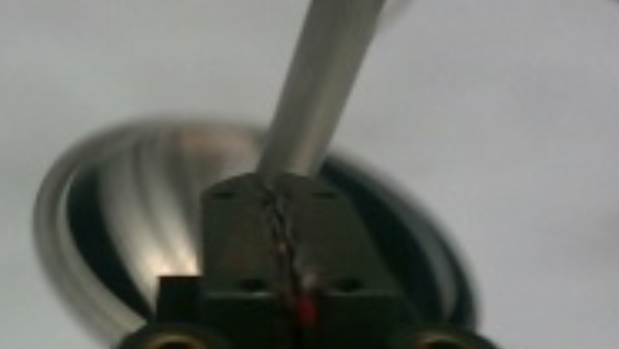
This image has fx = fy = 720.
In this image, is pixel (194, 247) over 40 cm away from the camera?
No.
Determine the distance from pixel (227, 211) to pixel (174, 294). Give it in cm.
2.1
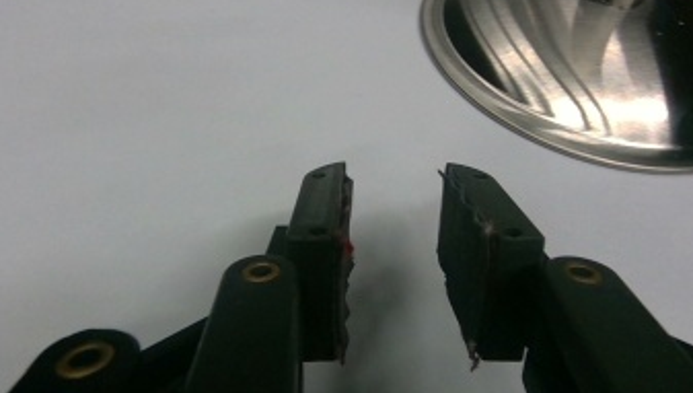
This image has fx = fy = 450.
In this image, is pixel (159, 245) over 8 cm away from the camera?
Yes.
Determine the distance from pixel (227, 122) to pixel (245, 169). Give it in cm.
2.2
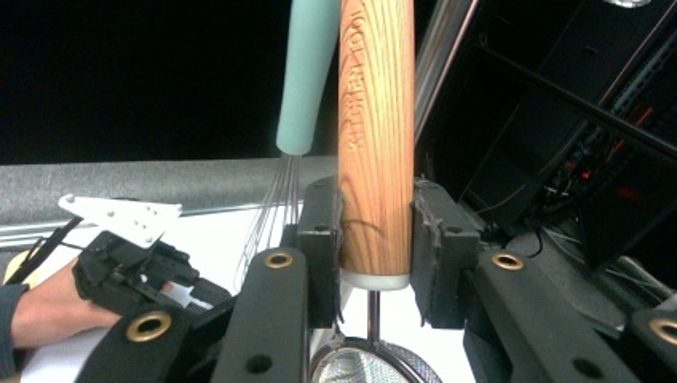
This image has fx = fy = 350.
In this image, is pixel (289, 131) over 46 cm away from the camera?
No.
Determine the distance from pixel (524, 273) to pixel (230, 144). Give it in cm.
142.3
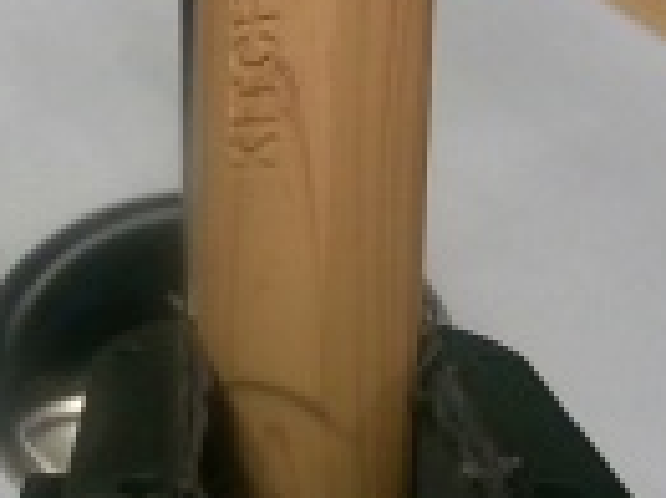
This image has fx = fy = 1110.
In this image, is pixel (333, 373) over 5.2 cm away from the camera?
Yes.
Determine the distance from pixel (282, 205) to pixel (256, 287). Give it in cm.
0.7
